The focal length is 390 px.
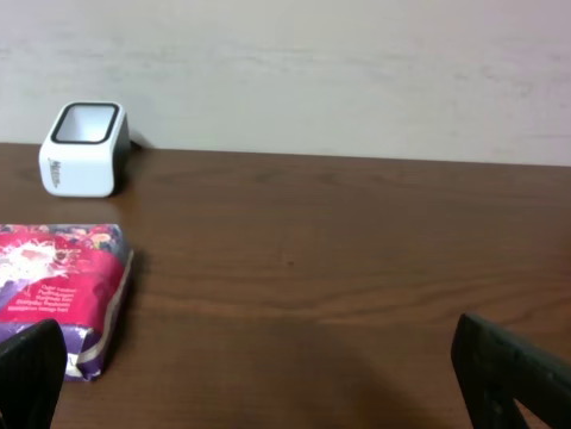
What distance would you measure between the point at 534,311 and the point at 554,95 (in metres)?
0.395

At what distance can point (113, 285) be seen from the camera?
277mm

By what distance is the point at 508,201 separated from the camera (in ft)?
1.749

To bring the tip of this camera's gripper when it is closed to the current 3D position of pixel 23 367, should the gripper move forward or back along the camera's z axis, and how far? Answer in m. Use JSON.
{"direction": "back", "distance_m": 0.020}

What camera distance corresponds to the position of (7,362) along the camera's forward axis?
71 mm

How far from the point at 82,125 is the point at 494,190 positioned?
0.559 metres

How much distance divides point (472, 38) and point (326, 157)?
25.4cm

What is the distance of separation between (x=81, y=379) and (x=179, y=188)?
0.945 feet

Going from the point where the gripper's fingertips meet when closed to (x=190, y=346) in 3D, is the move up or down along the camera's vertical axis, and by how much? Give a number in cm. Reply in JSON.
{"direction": "down", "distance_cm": 6.6}

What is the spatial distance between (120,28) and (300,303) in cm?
43.9

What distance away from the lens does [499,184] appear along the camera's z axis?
57.8cm

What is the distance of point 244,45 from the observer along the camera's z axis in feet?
1.730

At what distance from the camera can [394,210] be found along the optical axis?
490 mm

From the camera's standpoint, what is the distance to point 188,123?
0.581 m

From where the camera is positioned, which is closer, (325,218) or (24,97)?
(325,218)

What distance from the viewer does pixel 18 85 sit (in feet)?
1.749

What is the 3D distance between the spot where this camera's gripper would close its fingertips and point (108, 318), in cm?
20.6

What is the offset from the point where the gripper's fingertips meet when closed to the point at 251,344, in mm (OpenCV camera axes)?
(-18, 66, 202)

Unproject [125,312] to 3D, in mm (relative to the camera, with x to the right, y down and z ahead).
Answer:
(-133, 82, 311)

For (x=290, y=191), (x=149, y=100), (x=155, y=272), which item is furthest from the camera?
(x=149, y=100)

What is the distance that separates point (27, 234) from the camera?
11.34 inches

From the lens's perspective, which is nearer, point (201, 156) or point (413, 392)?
point (413, 392)

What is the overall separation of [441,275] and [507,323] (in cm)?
6.8

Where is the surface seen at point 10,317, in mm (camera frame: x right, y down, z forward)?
(-170, 64, 223)

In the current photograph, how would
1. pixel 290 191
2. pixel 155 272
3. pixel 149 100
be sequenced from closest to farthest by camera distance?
pixel 155 272, pixel 290 191, pixel 149 100

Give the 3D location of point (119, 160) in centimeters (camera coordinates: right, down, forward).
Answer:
(-21.2, -6.9, 47.4)

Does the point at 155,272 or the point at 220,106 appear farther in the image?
the point at 220,106
